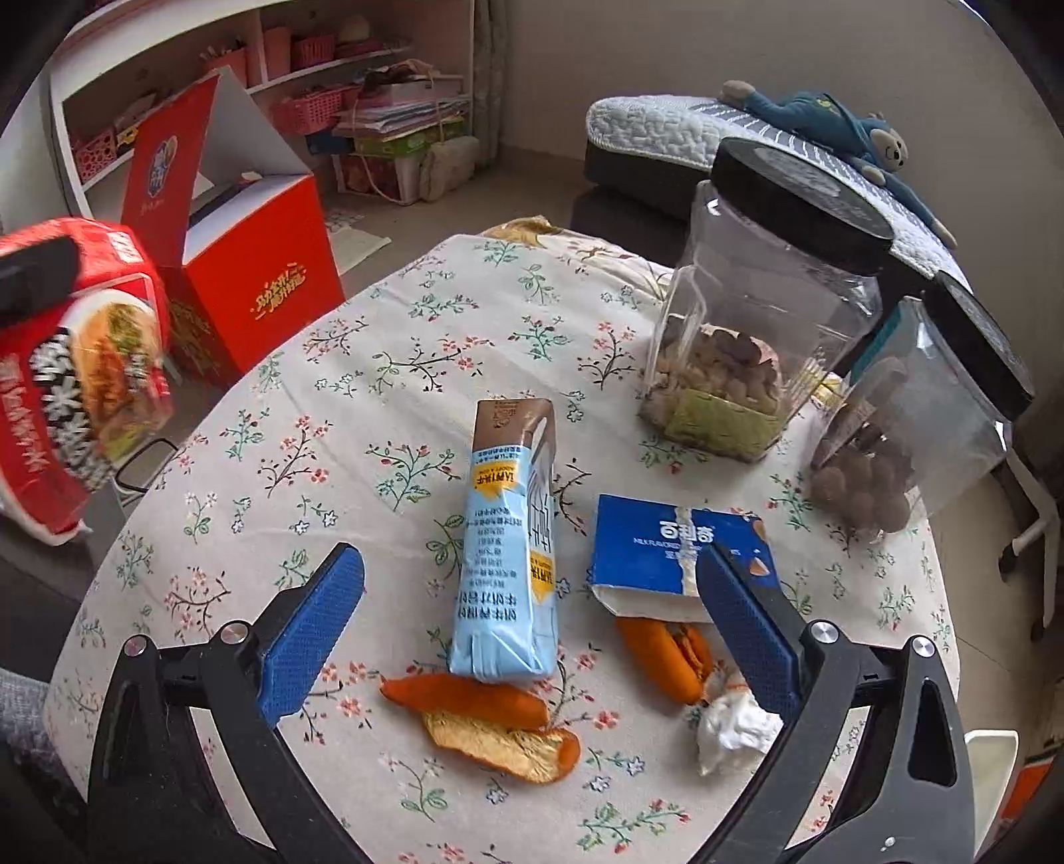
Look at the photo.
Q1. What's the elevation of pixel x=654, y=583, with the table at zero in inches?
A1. roughly 1.4 in

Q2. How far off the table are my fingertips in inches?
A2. roughly 2.8 in

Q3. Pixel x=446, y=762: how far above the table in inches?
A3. roughly 0.0 in

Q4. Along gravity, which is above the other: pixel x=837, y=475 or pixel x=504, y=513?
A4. pixel x=504, y=513

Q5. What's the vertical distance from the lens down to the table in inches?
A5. roughly 7.8 in

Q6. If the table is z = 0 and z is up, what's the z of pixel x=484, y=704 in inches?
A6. roughly 0.6 in

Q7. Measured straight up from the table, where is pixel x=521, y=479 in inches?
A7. roughly 2.2 in

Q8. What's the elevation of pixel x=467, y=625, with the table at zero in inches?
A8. roughly 2.0 in

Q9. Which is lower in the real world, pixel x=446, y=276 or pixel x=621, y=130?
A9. pixel x=446, y=276

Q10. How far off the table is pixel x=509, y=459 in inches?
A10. roughly 2.2 in

